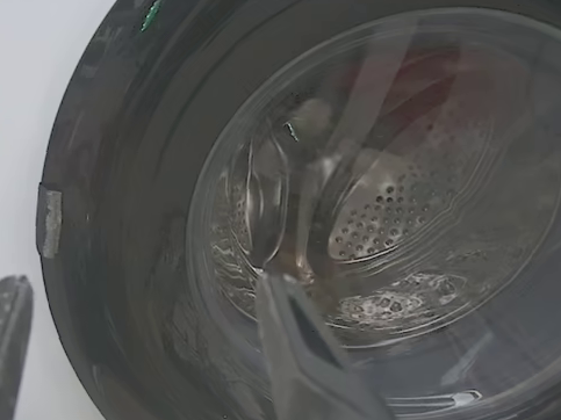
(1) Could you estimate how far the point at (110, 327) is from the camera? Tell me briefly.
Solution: Looks like 38.2 cm.
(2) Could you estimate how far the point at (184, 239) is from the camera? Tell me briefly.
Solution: Looks like 39.0 cm.
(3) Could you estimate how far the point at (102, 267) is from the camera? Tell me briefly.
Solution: Looks like 36.5 cm.
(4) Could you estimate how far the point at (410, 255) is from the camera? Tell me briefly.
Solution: Looks like 47.0 cm.
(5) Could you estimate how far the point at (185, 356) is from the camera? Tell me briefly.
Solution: Looks like 41.4 cm.
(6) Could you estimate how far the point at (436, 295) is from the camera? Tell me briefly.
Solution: Looks like 48.5 cm.
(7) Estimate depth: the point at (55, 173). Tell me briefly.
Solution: It's 33.5 cm away.
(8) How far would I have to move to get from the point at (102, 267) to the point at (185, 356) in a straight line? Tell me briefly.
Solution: Somewhere around 9.9 cm.
